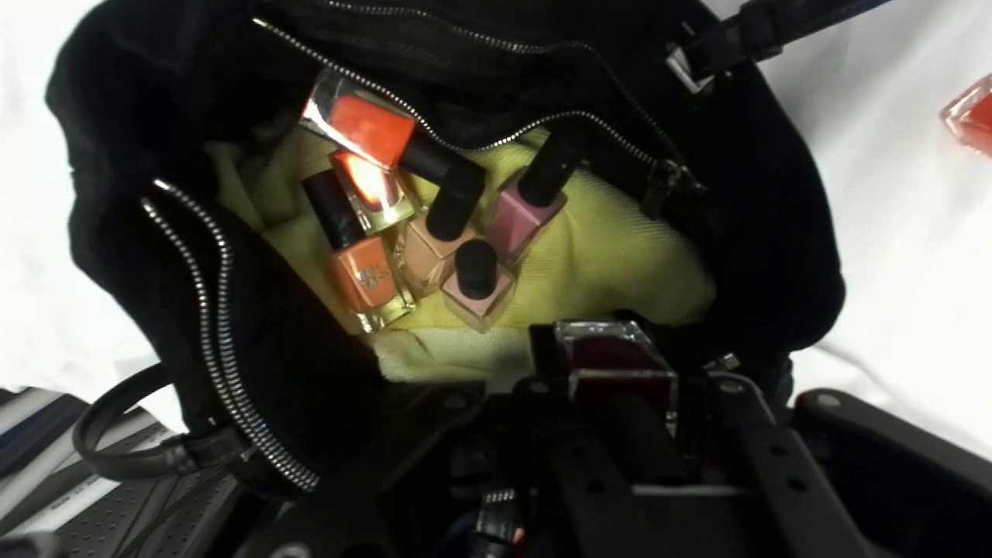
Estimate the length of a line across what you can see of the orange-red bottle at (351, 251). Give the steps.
Physical size ≈ 8.0 cm
Edges: (311, 176), (389, 322)
Size in pixels = √((389 - 311)² + (322 - 176)²) = 166 px
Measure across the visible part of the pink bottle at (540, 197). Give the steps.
Physical size ≈ 2.6 cm
Edges: (513, 175), (557, 212)
Size in pixels = √((557 - 513)² + (212 - 175)²) = 57 px
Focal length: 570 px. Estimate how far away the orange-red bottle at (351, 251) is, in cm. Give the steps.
Depth = focal length × physical size / size in pixels = 570 × 8.0 / 166 = 27.5 cm
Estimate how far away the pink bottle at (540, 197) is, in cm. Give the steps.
Depth = focal length × physical size / size in pixels = 570 × 2.6 / 57 = 26.0 cm
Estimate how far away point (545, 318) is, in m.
0.298
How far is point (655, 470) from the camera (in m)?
0.109
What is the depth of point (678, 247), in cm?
26.7
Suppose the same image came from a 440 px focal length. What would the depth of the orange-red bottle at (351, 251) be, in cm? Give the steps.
Depth = focal length × physical size / size in pixels = 440 × 8.0 / 166 = 21.2 cm
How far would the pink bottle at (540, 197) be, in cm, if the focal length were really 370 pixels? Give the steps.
Depth = focal length × physical size / size in pixels = 370 × 2.6 / 57 = 16.9 cm
